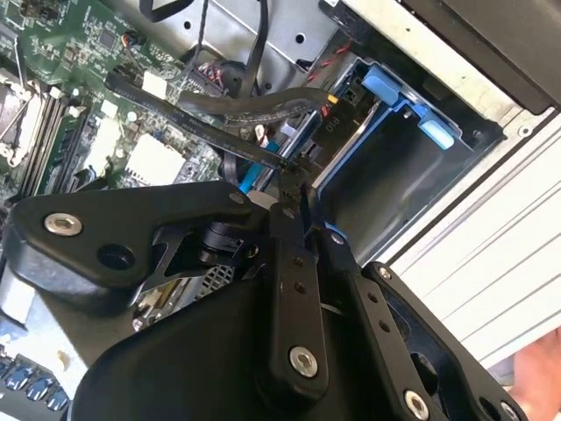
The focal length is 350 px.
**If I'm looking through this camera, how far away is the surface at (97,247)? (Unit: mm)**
69mm

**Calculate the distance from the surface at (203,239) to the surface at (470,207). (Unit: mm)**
305mm

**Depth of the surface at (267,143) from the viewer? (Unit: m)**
0.245m

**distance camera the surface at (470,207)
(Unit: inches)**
13.0in

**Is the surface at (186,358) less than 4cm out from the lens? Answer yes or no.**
no

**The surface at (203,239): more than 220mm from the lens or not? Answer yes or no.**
no

